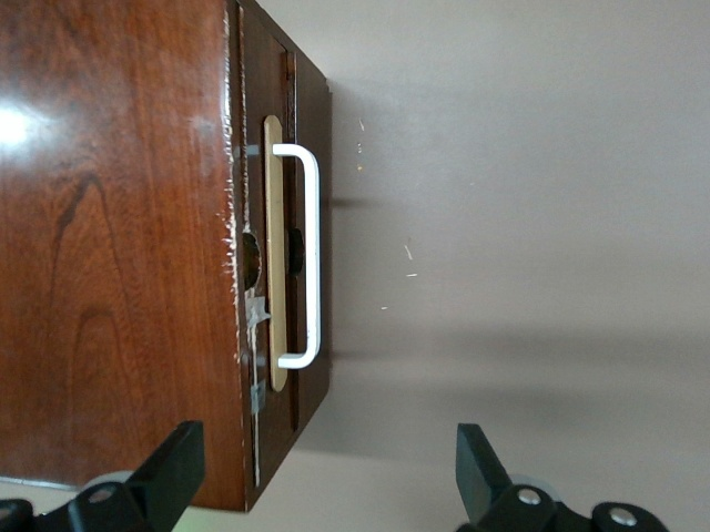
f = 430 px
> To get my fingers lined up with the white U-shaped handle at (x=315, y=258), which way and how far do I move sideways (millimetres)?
Left 21 millimetres.
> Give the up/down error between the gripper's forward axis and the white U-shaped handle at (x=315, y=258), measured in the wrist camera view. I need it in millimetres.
Up 58 millimetres.
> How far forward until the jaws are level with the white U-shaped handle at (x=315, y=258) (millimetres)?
151 millimetres.
